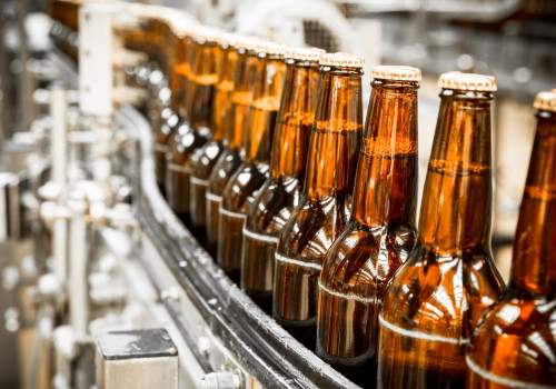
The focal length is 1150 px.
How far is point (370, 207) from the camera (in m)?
0.770
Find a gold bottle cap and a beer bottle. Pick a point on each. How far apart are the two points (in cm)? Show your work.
Gold bottle cap: at (467, 81), depth: about 67.3 cm
Beer bottle: at (373, 229), depth: about 77.5 cm
Offset across the image: about 10.1 cm
Depth offset = 77.5 - 67.3 = 10.2 cm
Straight-line distance = sqrt(offset across the image^2 + depth offset^2) = sqrt(10.1^2 + 10.2^2) = 14.4 cm
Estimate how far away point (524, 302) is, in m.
0.659
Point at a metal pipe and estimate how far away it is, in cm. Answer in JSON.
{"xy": [59, 177], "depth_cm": 155.1}
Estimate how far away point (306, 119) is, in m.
0.872
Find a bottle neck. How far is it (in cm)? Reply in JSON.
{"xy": [459, 176], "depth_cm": 69.5}
